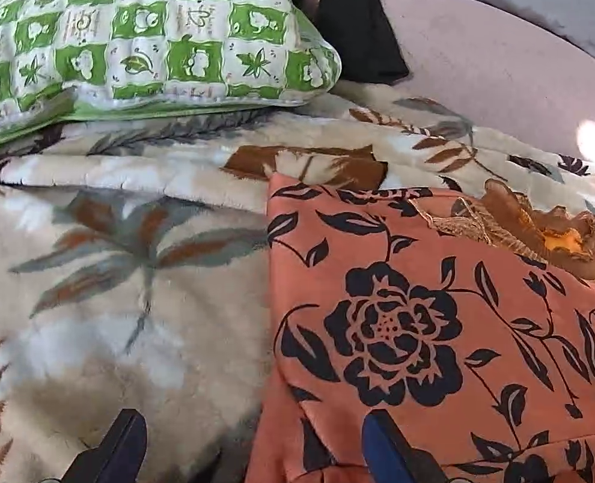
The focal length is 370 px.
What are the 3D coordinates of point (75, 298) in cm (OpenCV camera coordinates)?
(-12.2, 2.7, 17.5)

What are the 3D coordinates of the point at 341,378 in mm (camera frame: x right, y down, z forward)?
(19, 55, 141)

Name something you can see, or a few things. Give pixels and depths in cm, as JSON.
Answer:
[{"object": "cream leaf-patterned blanket", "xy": [24, 297], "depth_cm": 17.4}, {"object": "pink sheet", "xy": [493, 56], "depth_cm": 38.6}]

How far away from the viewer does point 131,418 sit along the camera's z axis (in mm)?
90

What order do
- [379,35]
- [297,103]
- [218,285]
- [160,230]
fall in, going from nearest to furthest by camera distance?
1. [218,285]
2. [160,230]
3. [297,103]
4. [379,35]

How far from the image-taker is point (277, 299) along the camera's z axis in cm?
16.8

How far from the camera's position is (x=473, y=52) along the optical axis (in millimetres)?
386

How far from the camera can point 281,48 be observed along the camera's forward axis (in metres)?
0.275

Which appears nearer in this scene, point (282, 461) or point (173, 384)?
point (282, 461)

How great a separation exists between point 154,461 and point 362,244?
0.149m

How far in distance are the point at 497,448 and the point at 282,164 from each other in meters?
0.233

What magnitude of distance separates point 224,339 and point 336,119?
287mm

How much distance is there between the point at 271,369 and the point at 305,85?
245 millimetres

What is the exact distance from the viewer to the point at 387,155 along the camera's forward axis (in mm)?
338

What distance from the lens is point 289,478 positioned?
106mm

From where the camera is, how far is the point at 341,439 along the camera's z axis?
0.119m

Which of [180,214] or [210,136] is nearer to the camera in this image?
[180,214]

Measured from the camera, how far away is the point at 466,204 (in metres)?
0.262
